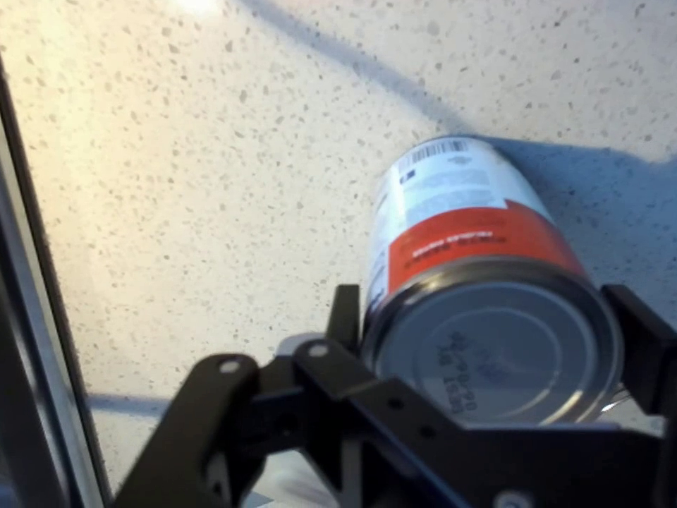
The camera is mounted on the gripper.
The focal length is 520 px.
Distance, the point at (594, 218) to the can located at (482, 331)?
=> Around 13.5 cm
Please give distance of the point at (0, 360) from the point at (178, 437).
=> Around 21.6 cm
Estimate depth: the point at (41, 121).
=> Around 24.0 cm
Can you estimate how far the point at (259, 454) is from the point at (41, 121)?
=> Around 19.6 cm
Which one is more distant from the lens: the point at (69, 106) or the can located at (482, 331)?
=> The point at (69, 106)
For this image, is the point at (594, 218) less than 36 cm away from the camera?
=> Yep
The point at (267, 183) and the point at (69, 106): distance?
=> Around 9.0 cm
